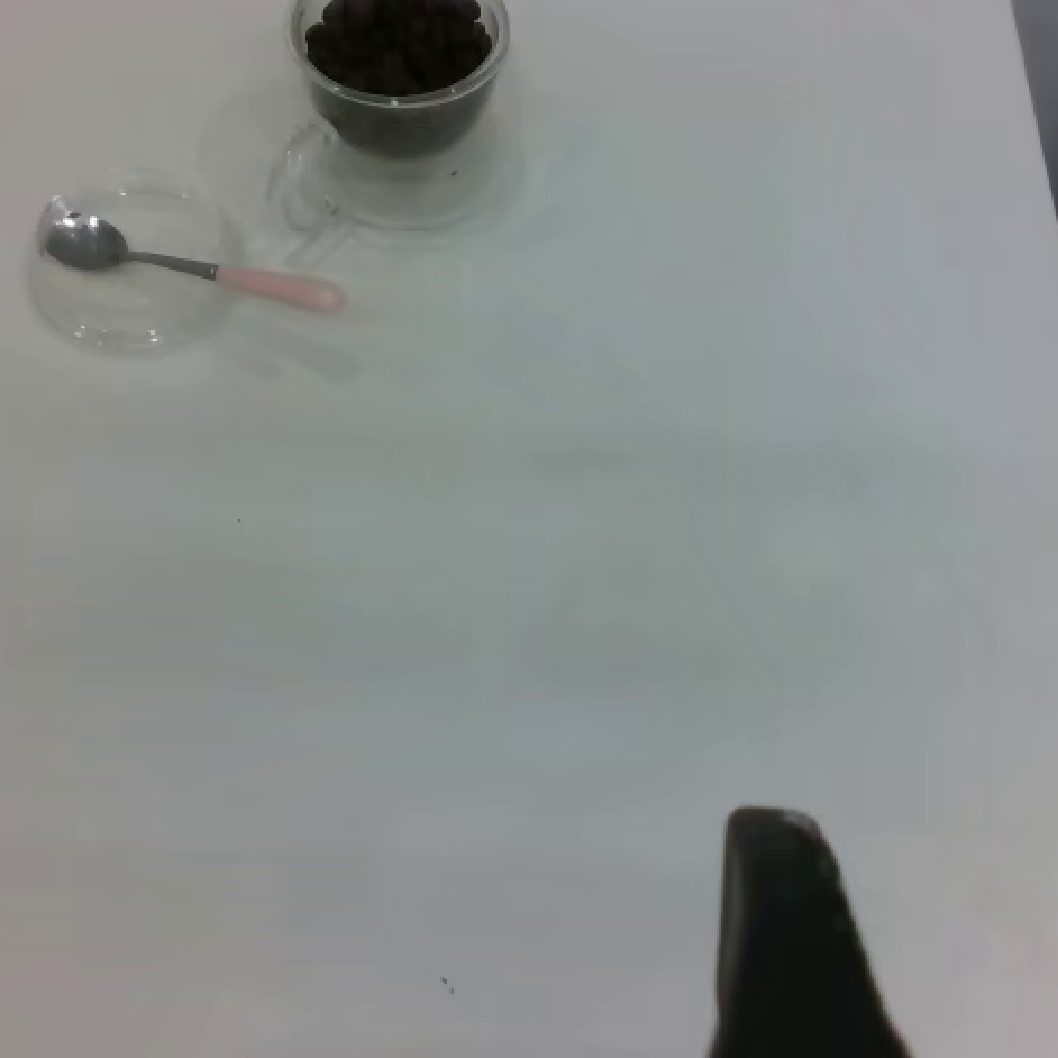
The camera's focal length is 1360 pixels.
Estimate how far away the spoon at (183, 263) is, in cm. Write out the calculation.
True size ≈ 13.0 cm
Edge pixels: (41, 232), (344, 299)
Size in pixels = √((344 − 41)² + (299 − 232)²) = 310 px
Distance = focal length × true size / size in pixels = 1360 × 13.0 / 310 = 57.0 cm
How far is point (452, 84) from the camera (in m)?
0.53
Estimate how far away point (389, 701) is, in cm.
48.5
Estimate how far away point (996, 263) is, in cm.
59.1
